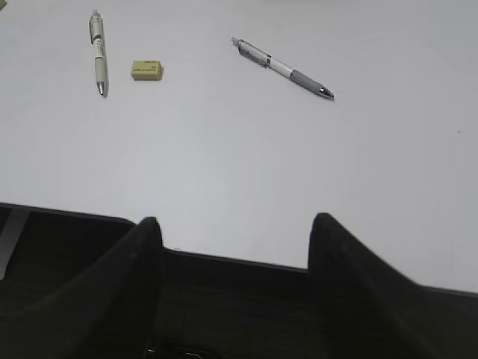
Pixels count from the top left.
Seen from the wrist camera, if the eraser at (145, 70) were carried over to a box held by the gripper, which way would the eraser move, right or left?
=> right
Which side should I shove the eraser from, right or left, so it slides out of the frame across the closer side edge?
=> right
